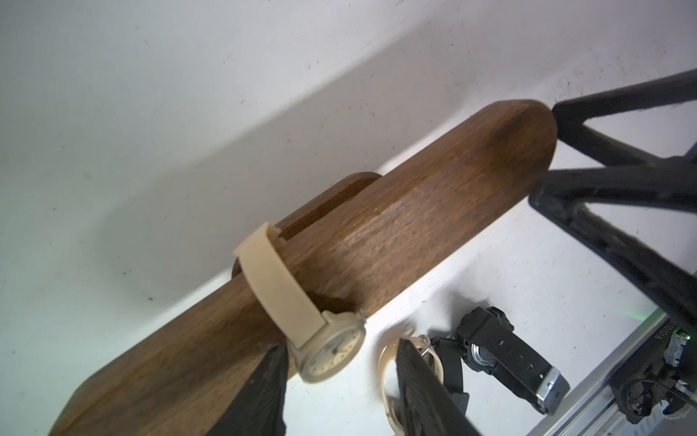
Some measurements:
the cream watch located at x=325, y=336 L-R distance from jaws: left by 0.007 meters
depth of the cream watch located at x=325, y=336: 0.089 meters
